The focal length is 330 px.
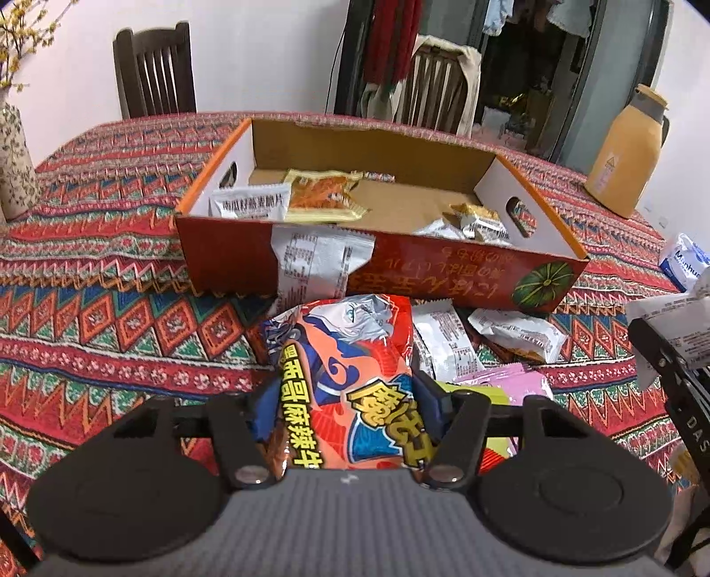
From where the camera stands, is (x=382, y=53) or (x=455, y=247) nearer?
(x=455, y=247)

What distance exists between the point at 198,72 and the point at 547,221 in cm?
138.8

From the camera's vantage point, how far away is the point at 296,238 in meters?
0.200

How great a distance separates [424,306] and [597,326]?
211 millimetres

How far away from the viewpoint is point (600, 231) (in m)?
0.442

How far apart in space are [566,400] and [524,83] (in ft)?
12.753

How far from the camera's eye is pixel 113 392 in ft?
0.561

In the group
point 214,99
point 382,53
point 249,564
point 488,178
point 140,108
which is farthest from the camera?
point 214,99

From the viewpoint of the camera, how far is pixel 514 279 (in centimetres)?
23.9

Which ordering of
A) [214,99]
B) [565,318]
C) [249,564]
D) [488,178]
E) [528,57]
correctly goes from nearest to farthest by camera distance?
[249,564] < [565,318] < [488,178] < [214,99] < [528,57]

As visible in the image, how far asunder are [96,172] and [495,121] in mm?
3779

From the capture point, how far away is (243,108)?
1.591 metres

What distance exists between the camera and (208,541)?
3.8 cm

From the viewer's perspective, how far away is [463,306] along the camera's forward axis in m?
0.262

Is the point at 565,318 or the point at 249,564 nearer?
the point at 249,564

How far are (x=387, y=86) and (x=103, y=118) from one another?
1.179 meters

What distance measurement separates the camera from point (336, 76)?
1.551 metres

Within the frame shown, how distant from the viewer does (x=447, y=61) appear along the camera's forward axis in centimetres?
125.3

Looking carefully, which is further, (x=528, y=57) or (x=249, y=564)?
(x=528, y=57)

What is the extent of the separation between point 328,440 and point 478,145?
67.2 cm

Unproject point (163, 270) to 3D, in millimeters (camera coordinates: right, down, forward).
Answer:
(-158, -22, 251)

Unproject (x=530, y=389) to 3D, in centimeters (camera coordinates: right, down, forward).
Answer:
(12.1, 6.3, 19.4)

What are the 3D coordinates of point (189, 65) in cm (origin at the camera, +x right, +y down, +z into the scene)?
(-54.4, -78.0, 82.1)
